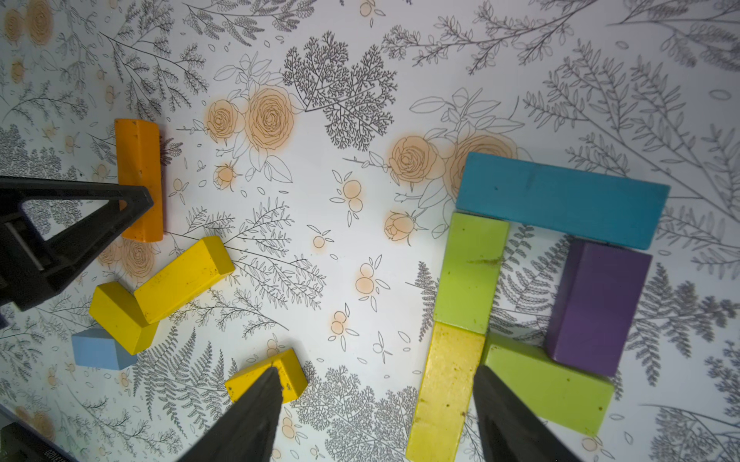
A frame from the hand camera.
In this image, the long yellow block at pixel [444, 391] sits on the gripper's right.
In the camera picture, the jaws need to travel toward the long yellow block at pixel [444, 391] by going down.
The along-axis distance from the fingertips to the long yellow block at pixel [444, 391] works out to 3.6 centimetres.
